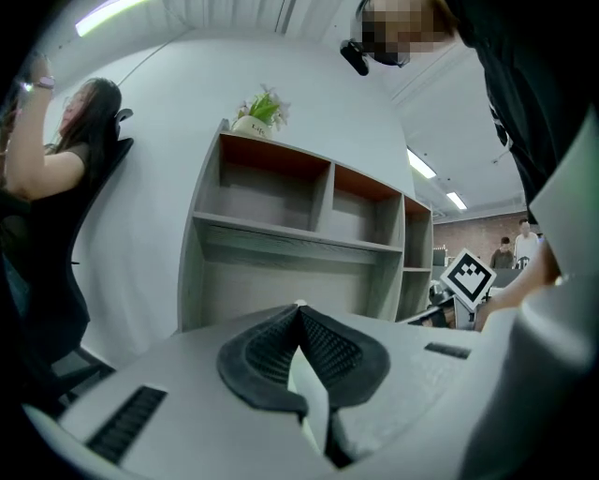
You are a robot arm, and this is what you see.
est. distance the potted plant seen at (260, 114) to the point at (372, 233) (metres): 0.587
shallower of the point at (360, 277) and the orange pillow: no orange pillow in this image
